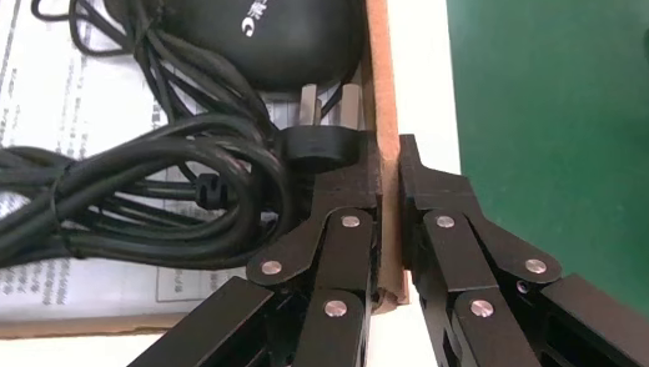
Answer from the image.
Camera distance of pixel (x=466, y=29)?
About 94.2 centimeters
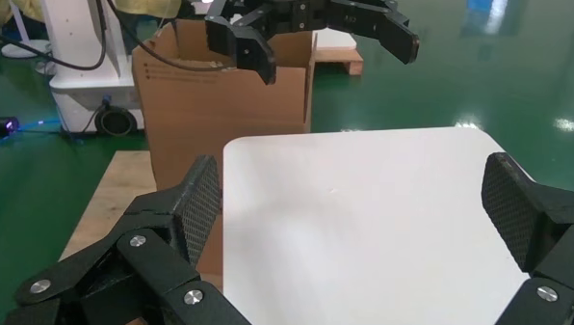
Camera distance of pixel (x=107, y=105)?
About 224.2 centimeters
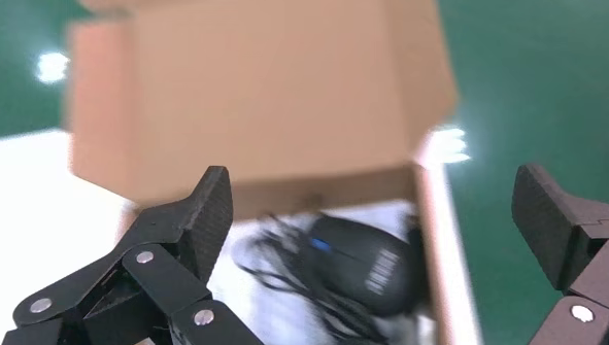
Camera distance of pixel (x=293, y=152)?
About 35.2 centimeters
